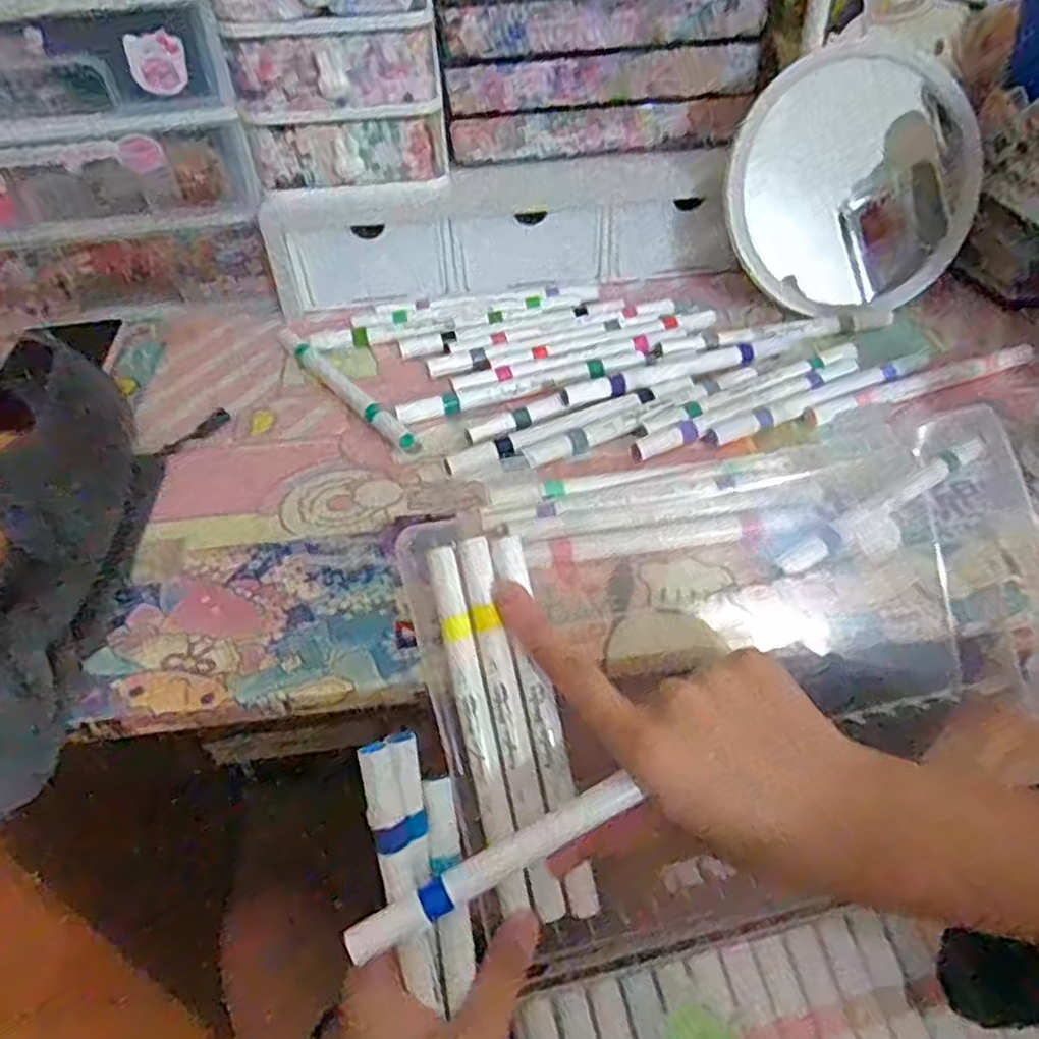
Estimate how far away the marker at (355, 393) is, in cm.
49.0
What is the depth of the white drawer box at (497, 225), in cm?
56.1
